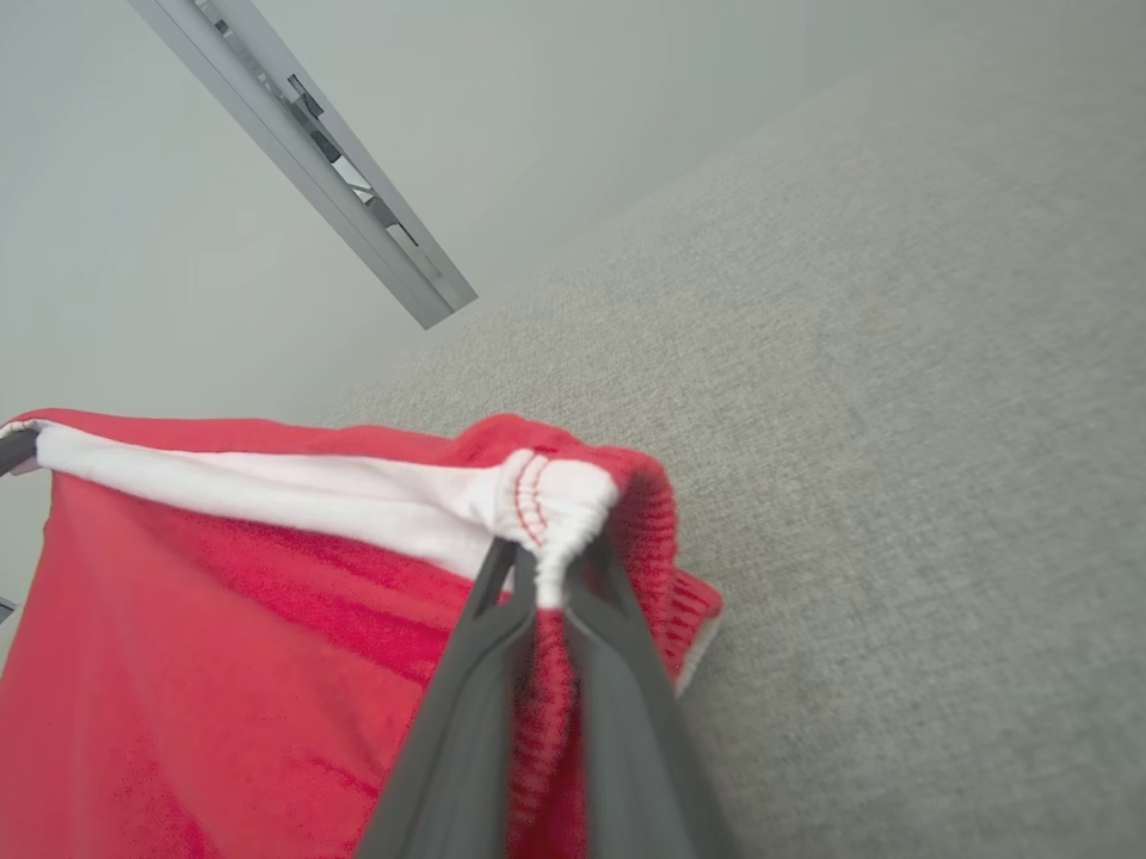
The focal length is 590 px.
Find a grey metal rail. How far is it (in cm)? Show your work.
Position in the image: (316, 154)
Edges: (279, 169), (339, 115)
Apparent size = √((339 − 279)² + (169 − 115)²) = 81 px
Real size ≈ 7.6 cm
Distance from the camera = focal length × real size / apparent size = 590 × 7.6 / 81 = 55.4 cm
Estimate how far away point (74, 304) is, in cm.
62.7
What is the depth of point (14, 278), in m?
0.606
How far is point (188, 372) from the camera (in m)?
0.688
